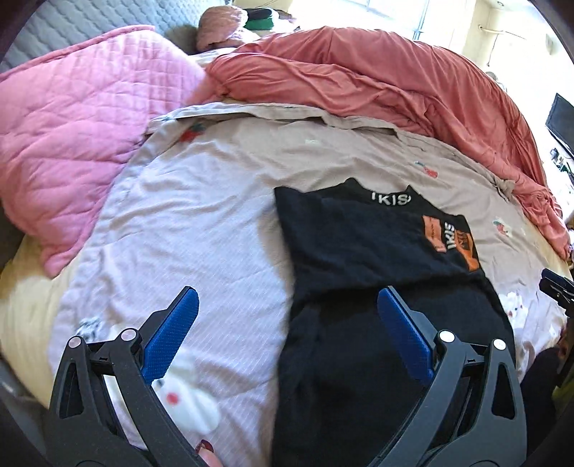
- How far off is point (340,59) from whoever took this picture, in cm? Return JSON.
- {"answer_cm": 51.0}
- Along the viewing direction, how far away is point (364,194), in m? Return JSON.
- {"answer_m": 0.356}
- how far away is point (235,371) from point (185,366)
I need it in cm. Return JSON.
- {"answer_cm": 4.7}
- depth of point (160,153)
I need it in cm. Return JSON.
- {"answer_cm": 34.5}
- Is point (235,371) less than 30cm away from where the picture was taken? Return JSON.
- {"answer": true}
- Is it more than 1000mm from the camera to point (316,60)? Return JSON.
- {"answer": false}
